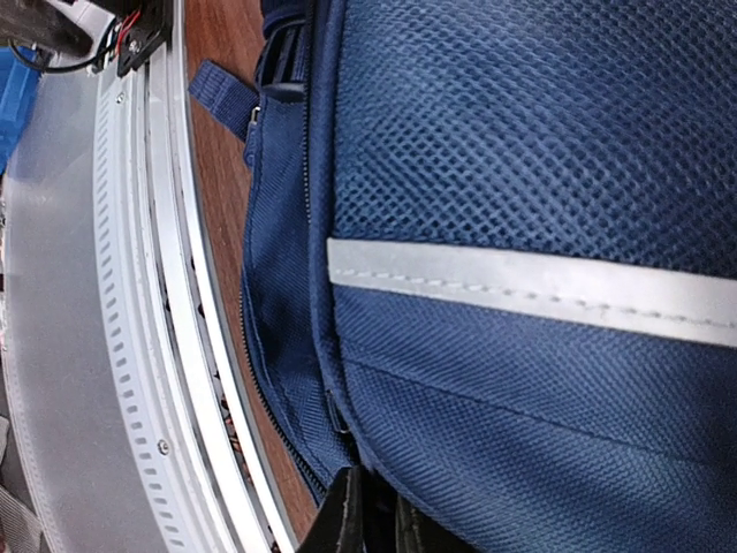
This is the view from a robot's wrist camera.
**The perforated metal rail at [150, 346] is how far from the camera in cm? Round it.**
22

**Does the perforated metal rail at [150, 346] sit on the left-hand side of the gripper in this picture?**
Yes

